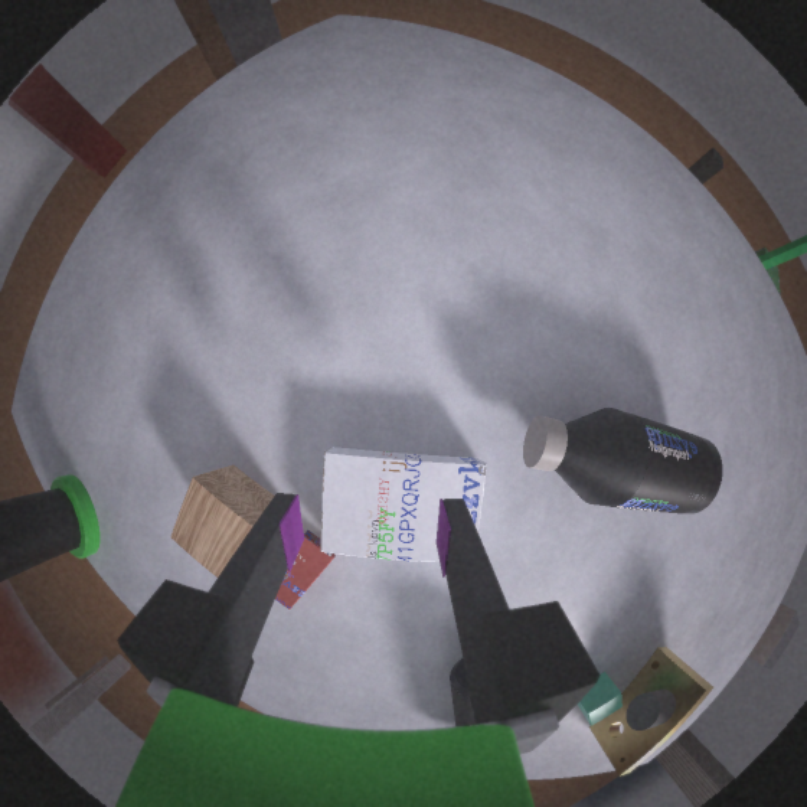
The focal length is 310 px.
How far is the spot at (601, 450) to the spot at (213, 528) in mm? 216
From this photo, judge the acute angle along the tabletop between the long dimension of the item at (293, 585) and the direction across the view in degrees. 53
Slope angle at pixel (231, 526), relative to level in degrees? 0
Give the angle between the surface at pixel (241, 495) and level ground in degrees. 90
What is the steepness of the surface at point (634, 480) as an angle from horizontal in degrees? 19
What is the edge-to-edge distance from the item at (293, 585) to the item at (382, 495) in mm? 5
